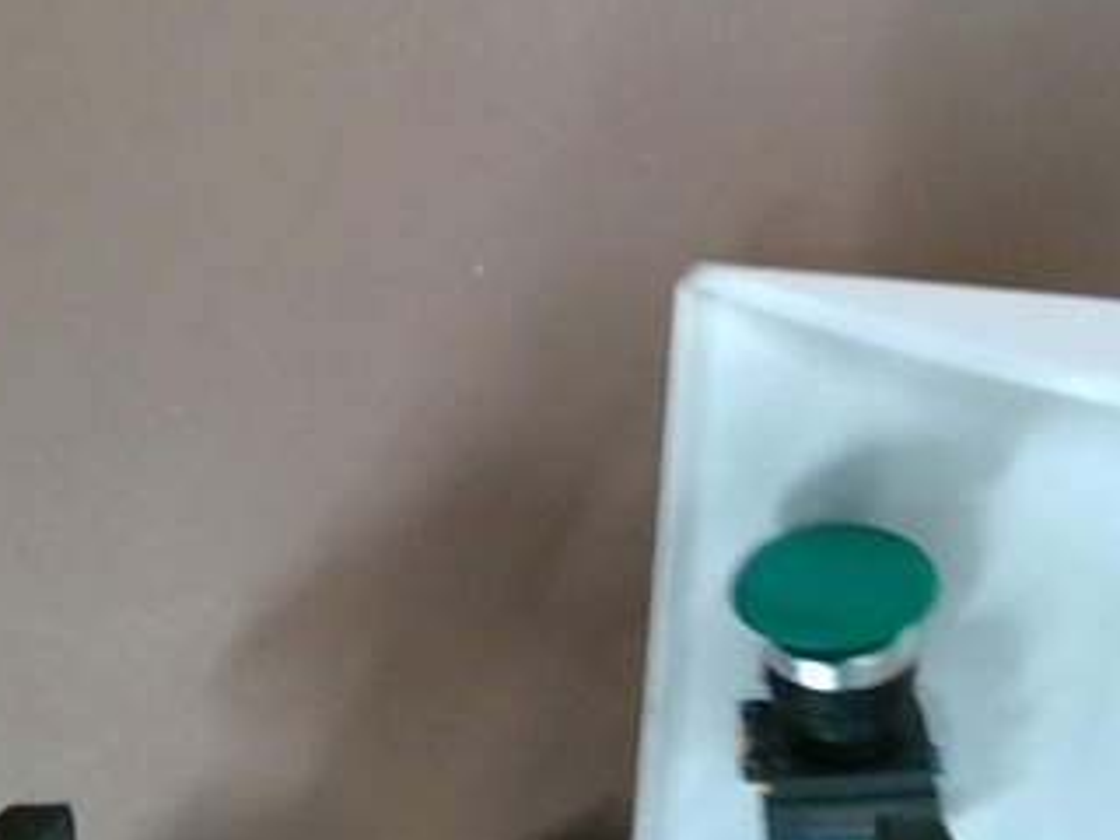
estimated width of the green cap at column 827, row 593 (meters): 0.038
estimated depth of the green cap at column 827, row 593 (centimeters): 26.0
